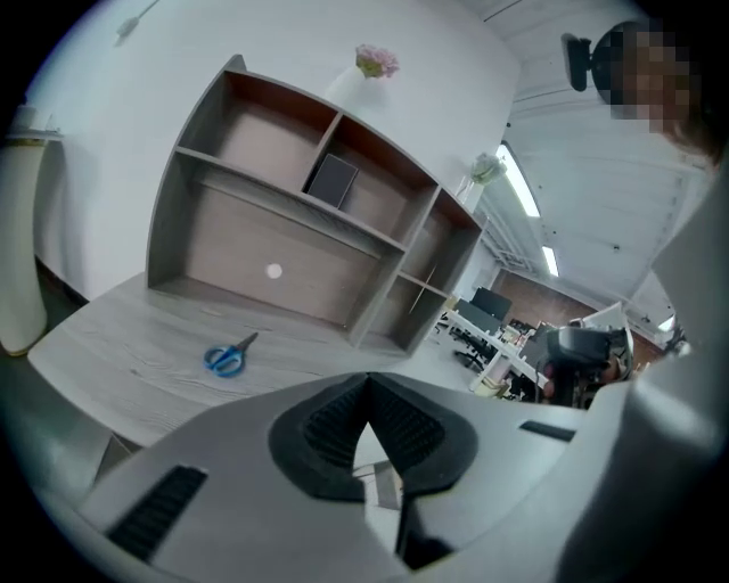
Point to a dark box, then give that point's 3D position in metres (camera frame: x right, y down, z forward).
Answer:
(330, 180), at (-0.076, -0.247, 0.340)

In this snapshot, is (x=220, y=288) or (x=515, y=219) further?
(x=515, y=219)

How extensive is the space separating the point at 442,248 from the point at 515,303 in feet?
16.38

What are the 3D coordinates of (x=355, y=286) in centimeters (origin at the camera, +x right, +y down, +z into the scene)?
(-3.0, -1.3, 57.9)

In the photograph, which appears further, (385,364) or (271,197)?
(385,364)

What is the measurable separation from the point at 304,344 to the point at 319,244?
287 mm

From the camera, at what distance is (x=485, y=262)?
13.960 ft

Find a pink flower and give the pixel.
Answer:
(375, 60)

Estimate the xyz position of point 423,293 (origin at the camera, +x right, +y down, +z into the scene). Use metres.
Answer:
(0.234, 0.013, 0.661)

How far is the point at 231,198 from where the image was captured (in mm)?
350

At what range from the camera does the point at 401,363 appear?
535mm

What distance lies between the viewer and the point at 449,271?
58.8cm

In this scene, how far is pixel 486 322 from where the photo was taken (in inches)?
81.07

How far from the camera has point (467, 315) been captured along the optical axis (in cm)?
235.3

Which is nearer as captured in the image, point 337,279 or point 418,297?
point 337,279

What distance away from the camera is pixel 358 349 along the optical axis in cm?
51.0

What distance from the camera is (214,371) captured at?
0.707 ft

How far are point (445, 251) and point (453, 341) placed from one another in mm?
3806

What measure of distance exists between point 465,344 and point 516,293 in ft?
7.06
